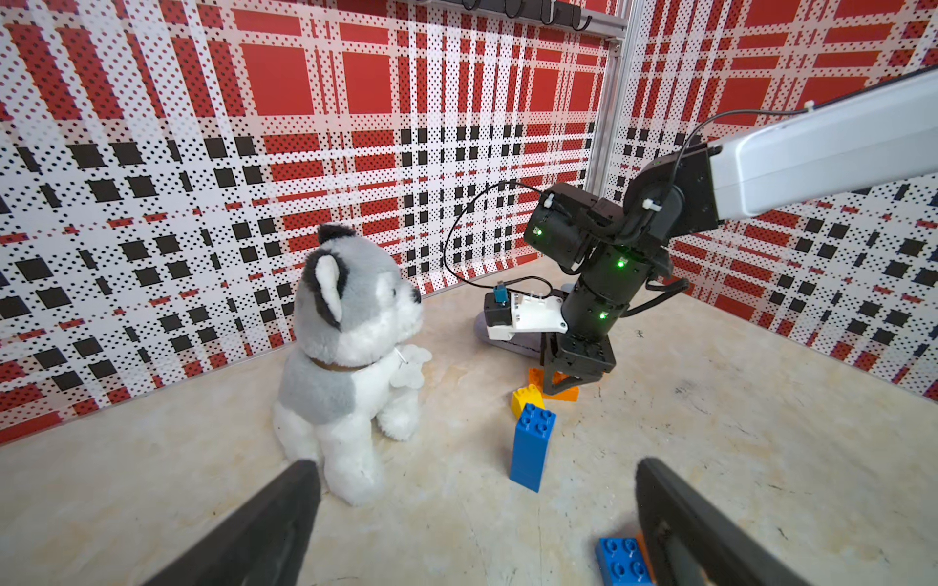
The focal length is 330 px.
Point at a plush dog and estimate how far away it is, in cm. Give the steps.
Position in the image: (353, 377)
Edge pixels: (330, 490), (379, 247)
Size in pixels = sqrt((379 - 330)**2 + (490 - 247)**2) = 248 px
True size ~ 22.3 cm
Depth = focal length * true size / size in pixels = 330 * 22.3 / 248 = 29.7 cm
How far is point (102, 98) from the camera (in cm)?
32.6
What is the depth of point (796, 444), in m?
0.395
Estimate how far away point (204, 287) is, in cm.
45.1
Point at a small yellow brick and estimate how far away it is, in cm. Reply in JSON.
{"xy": [529, 391], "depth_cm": 40.9}
